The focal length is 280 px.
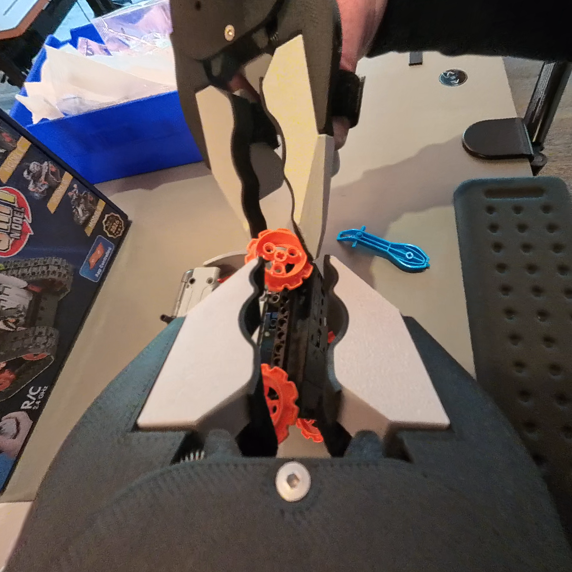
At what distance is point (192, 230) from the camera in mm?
363

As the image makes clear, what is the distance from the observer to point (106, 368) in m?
0.308

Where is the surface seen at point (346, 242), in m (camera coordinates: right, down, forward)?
(0.069, -0.047, 0.310)

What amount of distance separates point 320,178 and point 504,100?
14.72 inches

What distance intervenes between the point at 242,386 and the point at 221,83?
0.166 meters

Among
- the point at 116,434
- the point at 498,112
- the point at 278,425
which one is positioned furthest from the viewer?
the point at 498,112

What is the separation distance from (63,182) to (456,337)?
423 millimetres

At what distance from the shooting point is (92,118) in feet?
1.091

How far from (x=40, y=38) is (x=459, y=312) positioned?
2.483m

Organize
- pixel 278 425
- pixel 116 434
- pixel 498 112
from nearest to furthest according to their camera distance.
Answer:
pixel 116 434, pixel 278 425, pixel 498 112

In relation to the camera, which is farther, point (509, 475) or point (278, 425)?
point (278, 425)

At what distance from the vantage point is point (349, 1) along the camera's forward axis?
0.454ft

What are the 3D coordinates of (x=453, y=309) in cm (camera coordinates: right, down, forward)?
(16.0, 2.3, 25.9)

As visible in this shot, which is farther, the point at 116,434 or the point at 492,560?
the point at 116,434

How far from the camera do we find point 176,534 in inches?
1.71

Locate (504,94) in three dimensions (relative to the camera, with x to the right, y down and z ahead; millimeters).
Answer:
(280, -243, 348)

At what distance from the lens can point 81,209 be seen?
1.057 ft

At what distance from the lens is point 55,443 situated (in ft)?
0.940

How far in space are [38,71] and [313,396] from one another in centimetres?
55.6

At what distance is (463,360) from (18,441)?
434mm

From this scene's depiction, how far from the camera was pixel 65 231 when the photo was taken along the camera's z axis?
0.307 meters

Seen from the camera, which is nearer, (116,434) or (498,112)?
(116,434)

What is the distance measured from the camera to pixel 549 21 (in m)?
0.179
